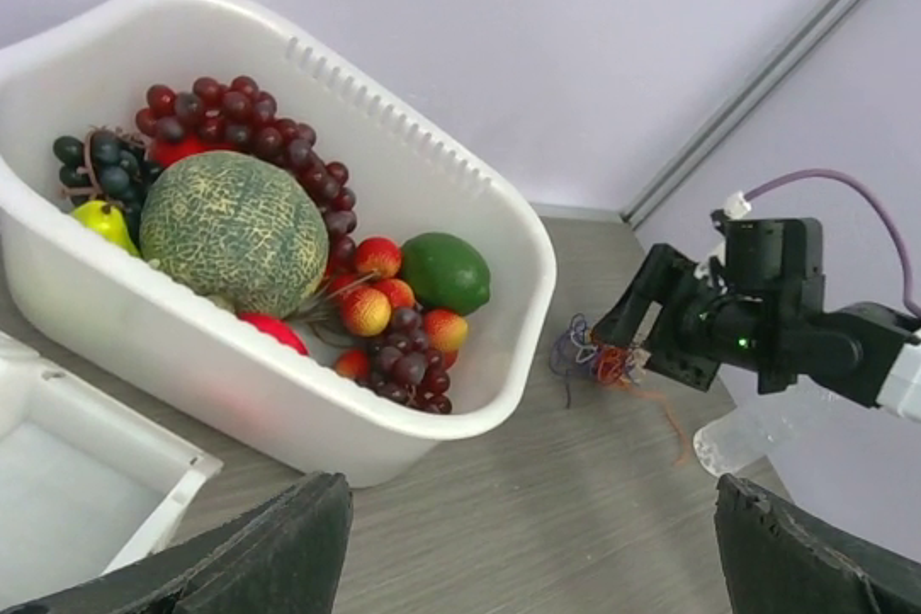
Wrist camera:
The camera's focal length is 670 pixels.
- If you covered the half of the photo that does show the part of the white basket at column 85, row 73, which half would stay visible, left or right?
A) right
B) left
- A
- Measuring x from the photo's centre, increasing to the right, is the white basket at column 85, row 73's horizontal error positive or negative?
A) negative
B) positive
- A
